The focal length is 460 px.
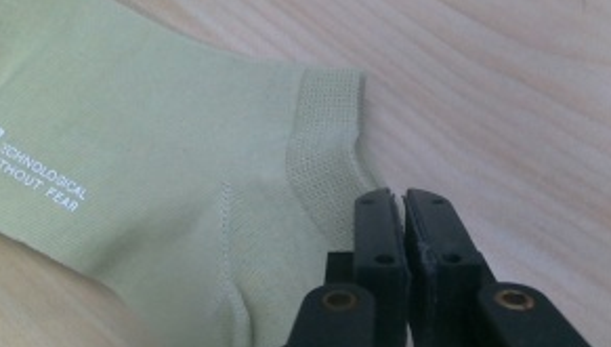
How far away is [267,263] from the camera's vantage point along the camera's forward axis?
0.381 ft

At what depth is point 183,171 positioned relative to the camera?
0.147 metres

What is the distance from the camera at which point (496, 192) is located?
135mm

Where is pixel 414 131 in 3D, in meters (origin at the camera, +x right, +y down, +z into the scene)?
(0.035, -0.013, 0.145)

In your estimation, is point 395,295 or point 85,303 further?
point 85,303

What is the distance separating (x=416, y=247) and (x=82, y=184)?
11.3cm

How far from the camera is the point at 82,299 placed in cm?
13.7

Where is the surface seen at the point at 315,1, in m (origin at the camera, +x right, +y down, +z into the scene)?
(0.004, -0.062, 0.169)

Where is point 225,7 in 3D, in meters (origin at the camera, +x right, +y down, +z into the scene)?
(-0.028, -0.059, 0.171)

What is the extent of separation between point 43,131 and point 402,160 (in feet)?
0.383

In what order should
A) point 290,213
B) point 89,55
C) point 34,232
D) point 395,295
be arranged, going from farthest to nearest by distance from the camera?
point 89,55, point 34,232, point 290,213, point 395,295

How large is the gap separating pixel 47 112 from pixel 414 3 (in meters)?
0.131

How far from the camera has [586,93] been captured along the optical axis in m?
0.144

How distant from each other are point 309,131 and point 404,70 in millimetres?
43

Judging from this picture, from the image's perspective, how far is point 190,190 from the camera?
0.457 ft

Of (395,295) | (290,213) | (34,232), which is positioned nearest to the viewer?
(395,295)

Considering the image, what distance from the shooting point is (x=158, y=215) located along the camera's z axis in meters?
0.142

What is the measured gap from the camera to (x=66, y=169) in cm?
15.3

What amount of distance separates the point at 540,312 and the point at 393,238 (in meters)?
0.027

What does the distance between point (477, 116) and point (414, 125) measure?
0.021m

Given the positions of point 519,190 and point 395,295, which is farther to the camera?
point 519,190

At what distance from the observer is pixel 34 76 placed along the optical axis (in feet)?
0.552
